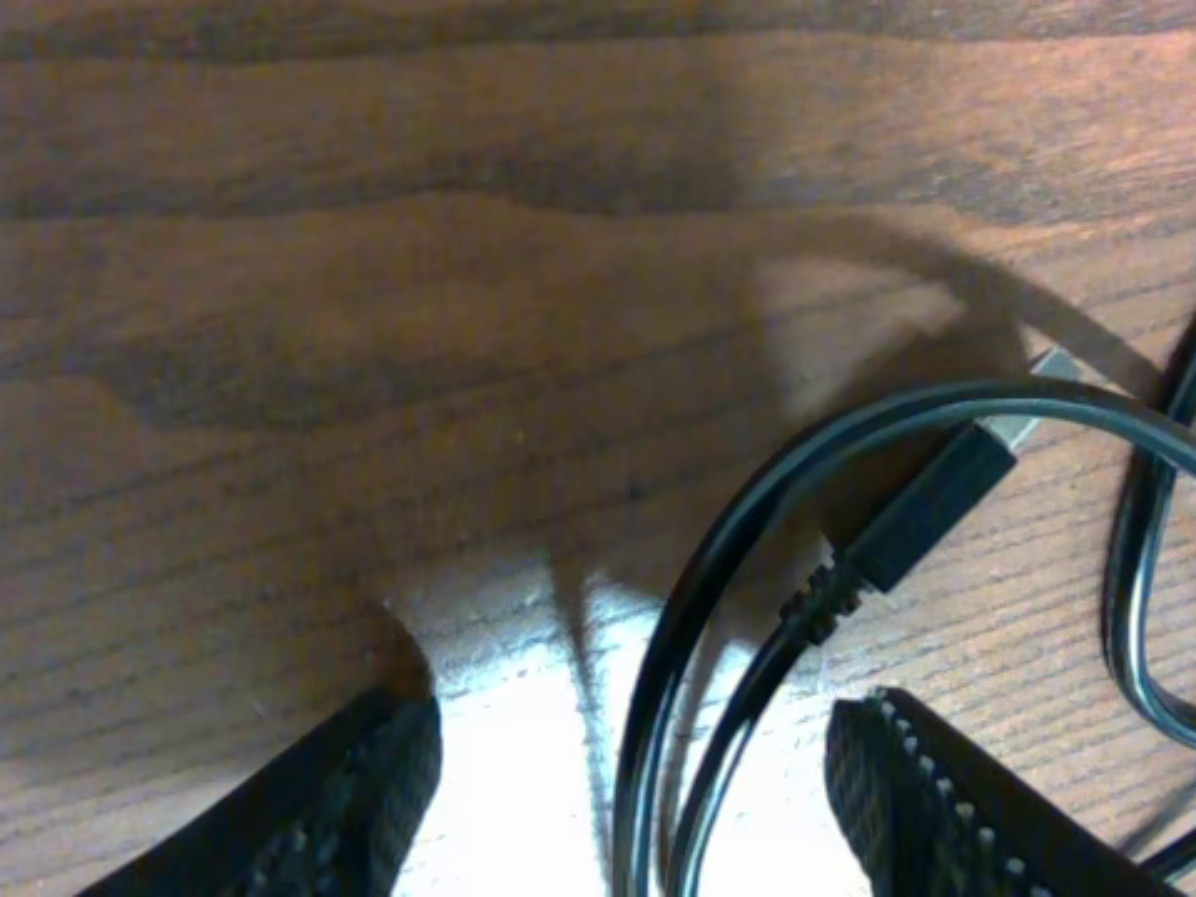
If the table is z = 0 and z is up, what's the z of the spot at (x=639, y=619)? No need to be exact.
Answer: 0 cm
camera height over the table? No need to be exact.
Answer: 9 cm
